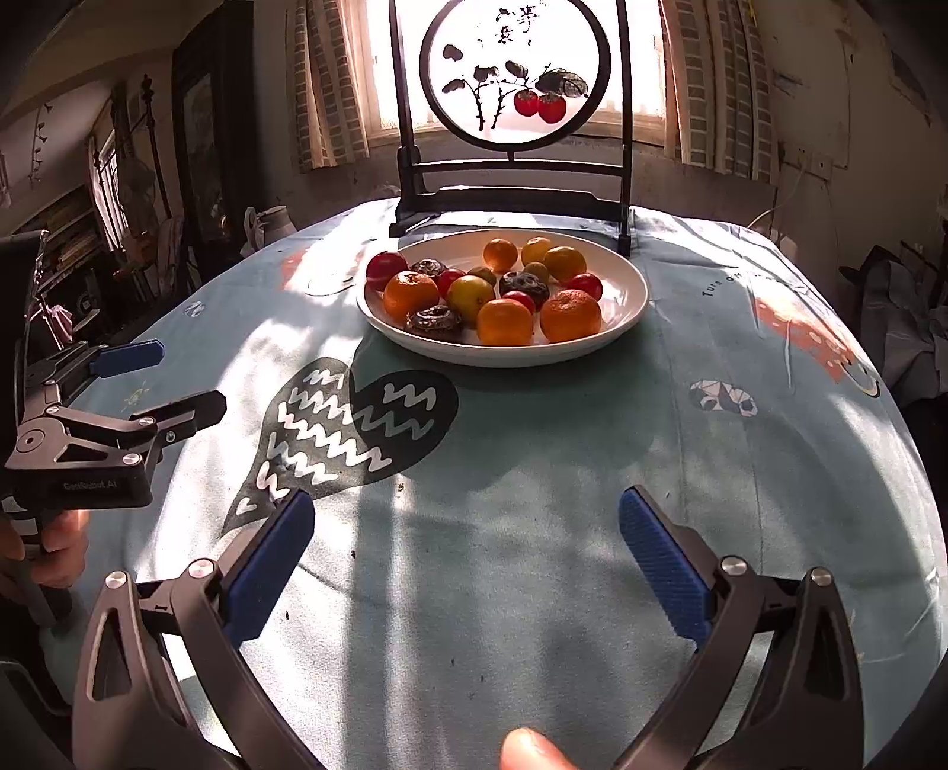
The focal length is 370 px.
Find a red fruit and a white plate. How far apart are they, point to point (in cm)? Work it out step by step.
Red fruit: pixel (383, 266), depth ≈ 30.1 cm
White plate: pixel (623, 300), depth ≈ 29.8 cm
Difference in the image plane ≈ 21.4 cm
Depth difference = 30.1 - 29.8 = 0.3 cm
Straight-line distance = √(difference in the image plane² + depth difference²) = √(21.4² + 0.3²) = 21.4 cm
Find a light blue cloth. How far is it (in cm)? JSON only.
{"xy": [466, 597], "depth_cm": 13.7}
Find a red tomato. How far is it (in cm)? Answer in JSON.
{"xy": [515, 295], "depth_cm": 27.0}
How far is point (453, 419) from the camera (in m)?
0.222
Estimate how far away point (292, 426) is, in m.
0.228
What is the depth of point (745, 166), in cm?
60.1
